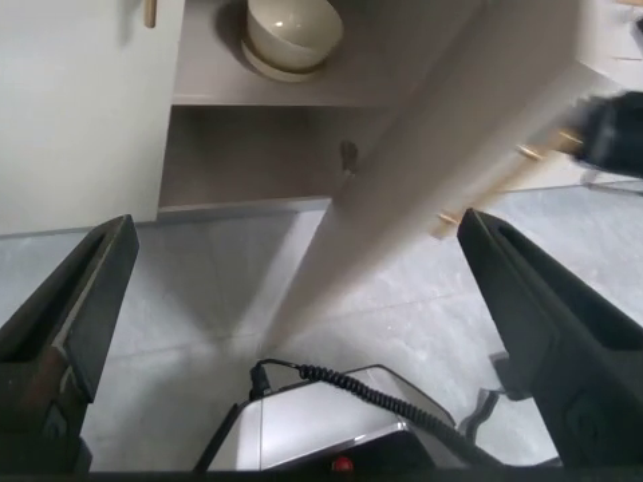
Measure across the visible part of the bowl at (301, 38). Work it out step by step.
Physical span ≈ 14.0 cm
Edges: (247, 38), (342, 38)
Apparent span = 342 − 247 = 95 px
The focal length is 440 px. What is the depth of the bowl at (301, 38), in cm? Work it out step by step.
Distance = focal length × physical span ÷ apparent span = 440 × 14.0 ÷ 95 = 64.8 cm
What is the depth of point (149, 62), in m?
0.507
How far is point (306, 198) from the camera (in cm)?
93.6
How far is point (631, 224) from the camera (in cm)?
144.8
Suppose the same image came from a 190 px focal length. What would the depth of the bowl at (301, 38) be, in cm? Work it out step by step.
Distance = focal length × physical span ÷ apparent span = 190 × 14.0 ÷ 95 = 28.0 cm
